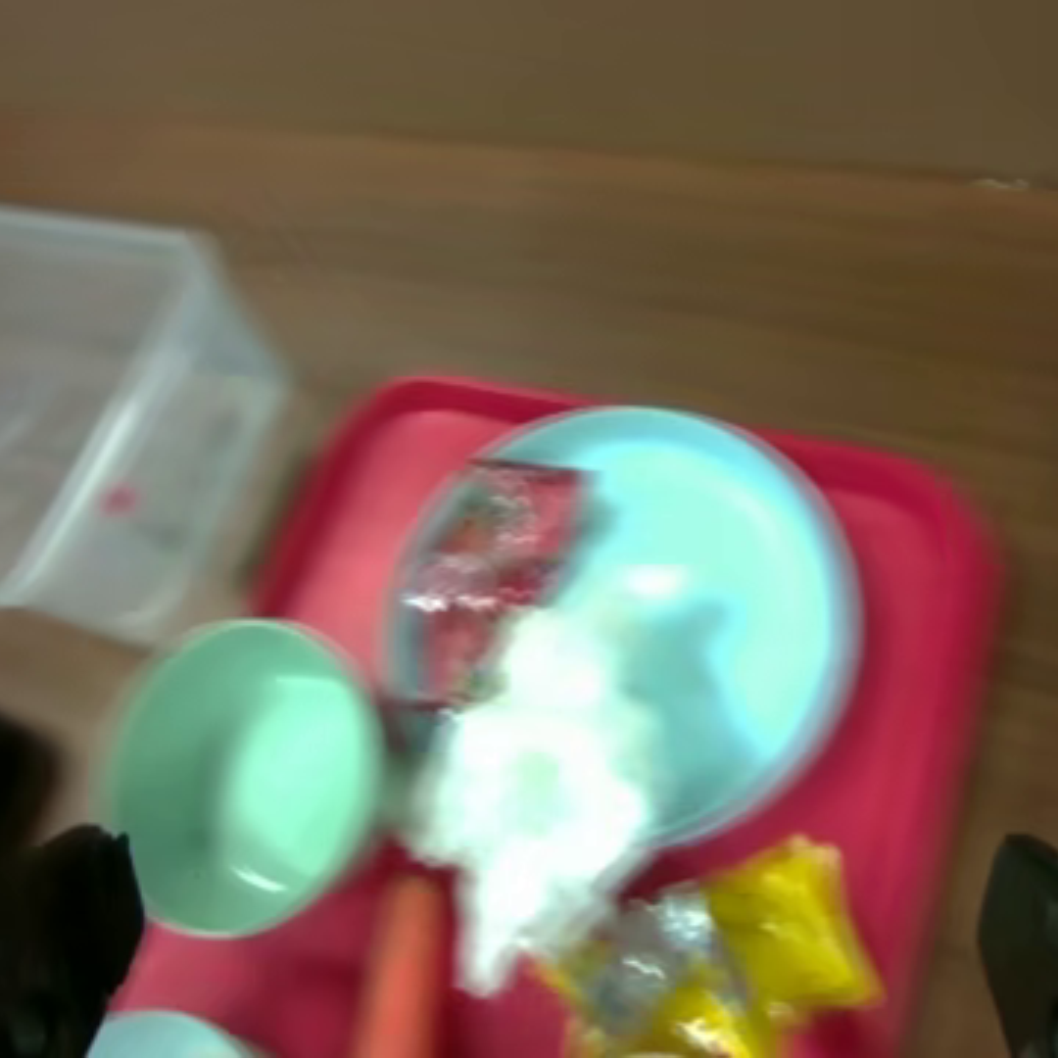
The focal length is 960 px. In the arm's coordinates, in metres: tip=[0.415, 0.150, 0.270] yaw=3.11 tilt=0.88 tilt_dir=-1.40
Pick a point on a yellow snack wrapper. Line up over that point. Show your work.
Yellow snack wrapper: pixel (730, 956)
Going straight down, the gripper lands at: (729, 939)
Gap right in the image ≈ 0.000 m
Gap up in the image ≈ -0.005 m
Image right, in the arm's axes = (cos(yaw), sin(yaw)) = (cos(3.11), sin(3.11)) = (-1.000, 0.032)
Image up, in the arm's axes = (-sin(yaw), cos(yaw)) = (-0.032, -1.000)
Move = gap right × image right + gap up × image up = 0.000 × (-1.000, 0.032) + (-0.005) × (-0.032, -1.000) = (0.000, 0.005) m
New position = tip + move = (0.415, 0.150) + (0.000, 0.005) = (0.415, 0.155) m
Distance to move = √(0.000² + 0.005²) = 0.005 m
Lined up to begin with (within 0.02 m)? 0.005 < 0.02, so yes
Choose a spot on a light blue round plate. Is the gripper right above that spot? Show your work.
Light blue round plate: pixel (712, 542)
Going straight down, the gripper lands at: (729, 939)
Gap right in the image ≈ 0.002 m
Gap up in the image ≈ 0.152 m
Image right, in the arm's axes = (cos(yaw), sin(yaw)) = (cos(3.11), sin(3.11)) = (-1.000, 0.032)
Image up, in the arm's axes = (-sin(yaw), cos(yaw)) = (-0.032, -1.000)
Move = gap right × image right + gap up × image up = 0.002 × (-1.000, 0.032) + 0.152 × (-0.032, -1.000) = (-0.007, -0.152) m
New position = tip + move = (0.415, 0.150) + (-0.007, -0.152) = (0.408, -0.002) m
Distance to move = √((-0.007)² + (-0.152)²) = 0.152 m
Lined up (within 0.02 m)? 0.152 ≥ 0.02, so no
